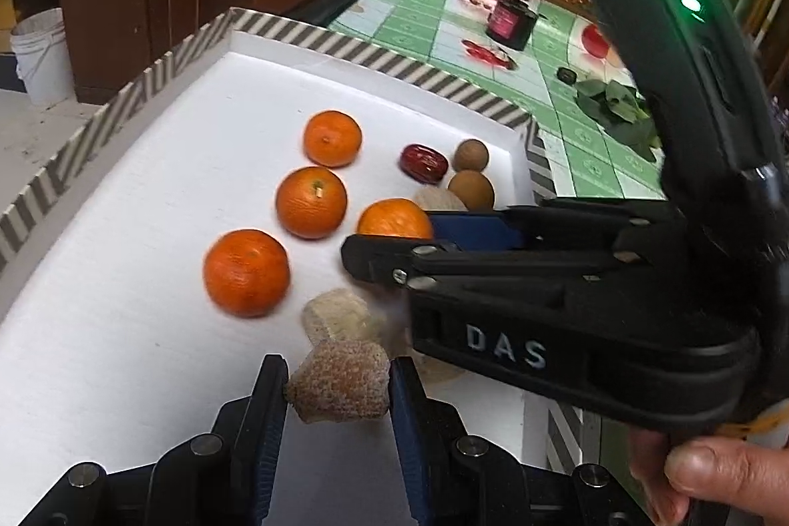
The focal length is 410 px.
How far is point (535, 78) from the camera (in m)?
0.391
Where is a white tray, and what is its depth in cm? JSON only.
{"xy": [79, 337], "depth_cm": 13.4}
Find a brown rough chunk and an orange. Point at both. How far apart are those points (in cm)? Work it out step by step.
Brown rough chunk: pixel (342, 382), depth ~ 11.1 cm
Orange: pixel (246, 268), depth ~ 14.1 cm
Gap in the image plane ~ 4.6 cm
Depth gap = 14.1 - 11.1 = 3.0 cm
Distance = sqrt(gap in the image plane**2 + depth gap**2) = sqrt(4.6**2 + 3.0**2) = 5.5 cm
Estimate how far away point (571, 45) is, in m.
0.476
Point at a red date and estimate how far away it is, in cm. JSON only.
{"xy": [420, 162], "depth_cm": 21.7}
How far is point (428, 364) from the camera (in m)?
0.152
